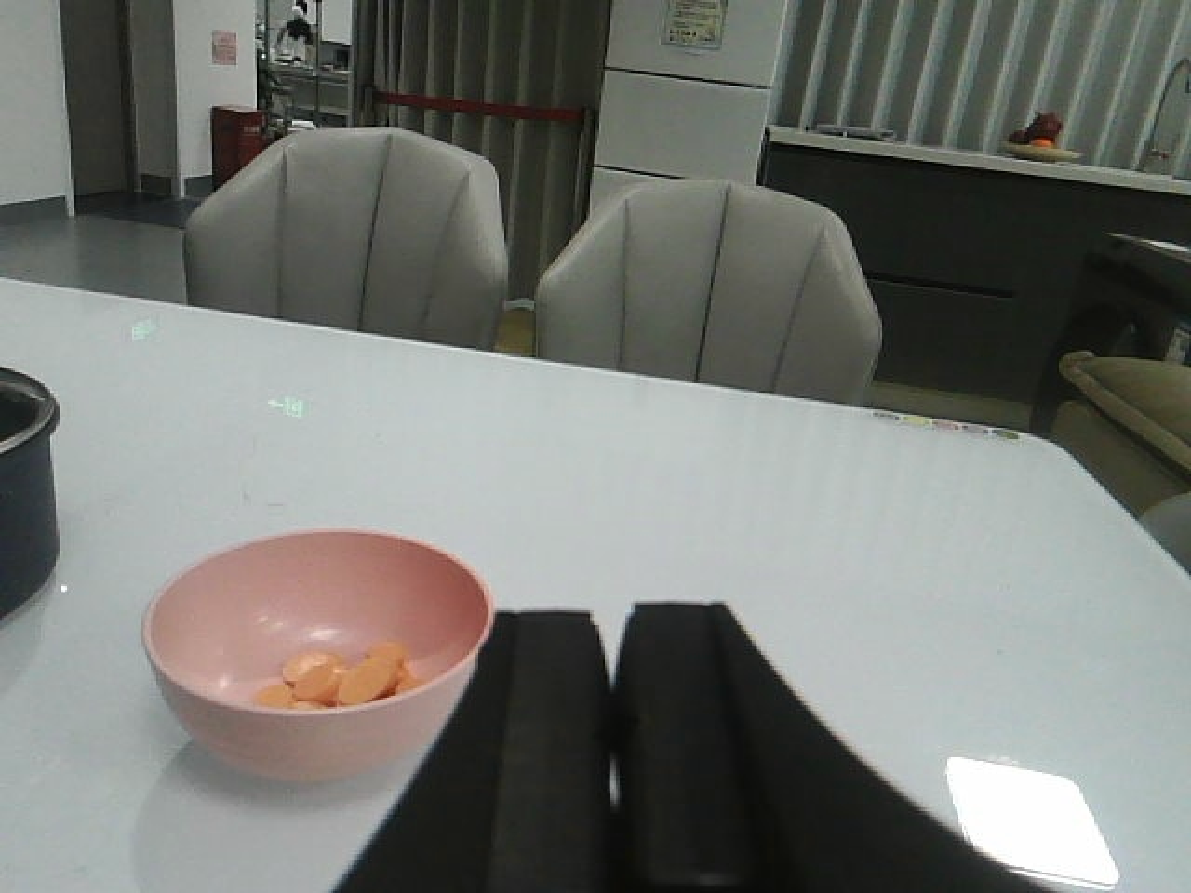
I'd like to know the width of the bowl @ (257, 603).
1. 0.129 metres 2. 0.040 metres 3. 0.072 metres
1
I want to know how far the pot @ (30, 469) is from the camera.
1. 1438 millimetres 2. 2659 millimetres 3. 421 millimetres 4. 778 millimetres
3
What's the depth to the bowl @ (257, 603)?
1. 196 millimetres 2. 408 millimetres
2
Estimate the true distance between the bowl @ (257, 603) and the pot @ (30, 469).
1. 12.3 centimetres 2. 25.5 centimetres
1
